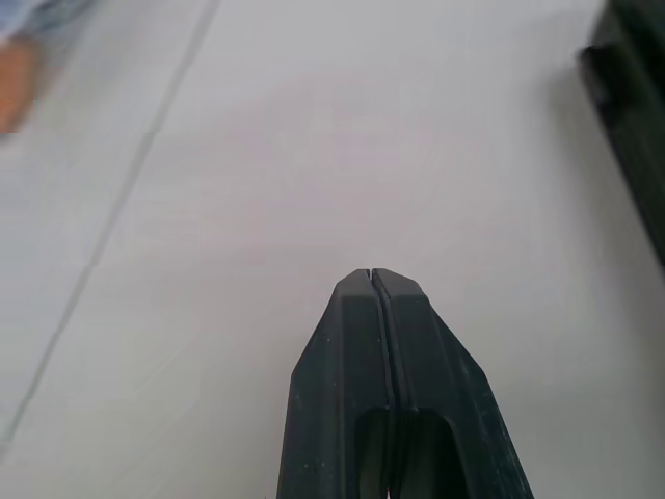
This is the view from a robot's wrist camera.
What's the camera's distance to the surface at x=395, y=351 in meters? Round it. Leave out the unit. 0.06
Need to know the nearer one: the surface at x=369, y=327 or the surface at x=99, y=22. surface at x=369, y=327
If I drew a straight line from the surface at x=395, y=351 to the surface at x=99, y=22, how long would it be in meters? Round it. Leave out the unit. 0.29
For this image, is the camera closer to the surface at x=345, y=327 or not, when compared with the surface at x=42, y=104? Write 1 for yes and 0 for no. 1
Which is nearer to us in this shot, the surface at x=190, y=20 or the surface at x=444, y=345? surface at x=444, y=345
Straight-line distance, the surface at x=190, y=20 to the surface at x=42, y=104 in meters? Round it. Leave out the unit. 0.09
